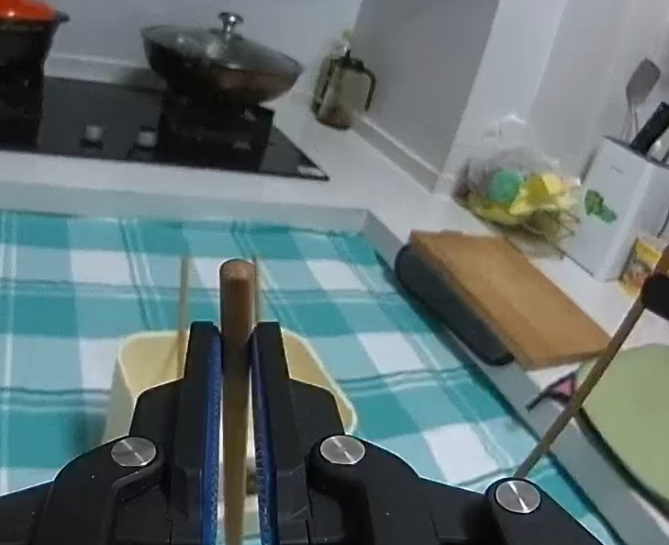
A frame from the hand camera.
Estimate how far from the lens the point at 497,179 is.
1040 mm.
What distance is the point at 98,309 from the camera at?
600 mm.
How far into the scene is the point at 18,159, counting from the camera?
710 mm.
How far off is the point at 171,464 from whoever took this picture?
79 mm.
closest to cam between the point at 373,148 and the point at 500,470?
The point at 500,470.
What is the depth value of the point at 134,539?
66 mm.
